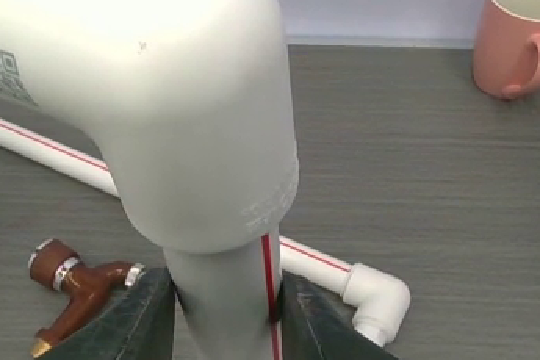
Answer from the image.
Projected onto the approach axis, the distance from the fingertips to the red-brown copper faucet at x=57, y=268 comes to 199 millimeters.
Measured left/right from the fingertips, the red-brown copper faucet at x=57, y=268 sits 140 millimeters to the left.
